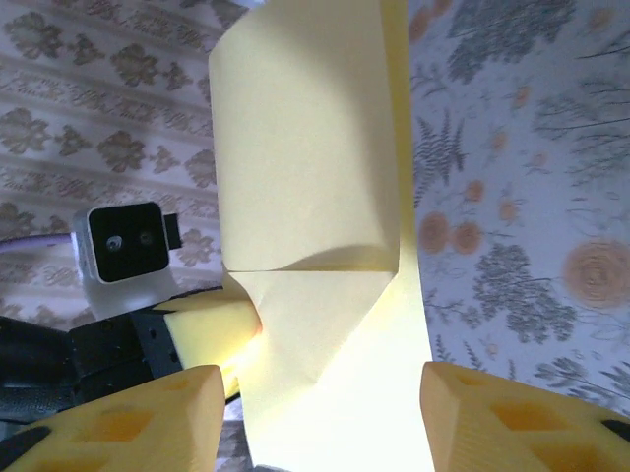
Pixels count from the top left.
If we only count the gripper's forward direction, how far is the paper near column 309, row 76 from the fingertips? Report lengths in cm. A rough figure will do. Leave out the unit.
7
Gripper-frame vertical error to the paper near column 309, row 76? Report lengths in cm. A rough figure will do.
up 7
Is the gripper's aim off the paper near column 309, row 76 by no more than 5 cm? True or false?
False
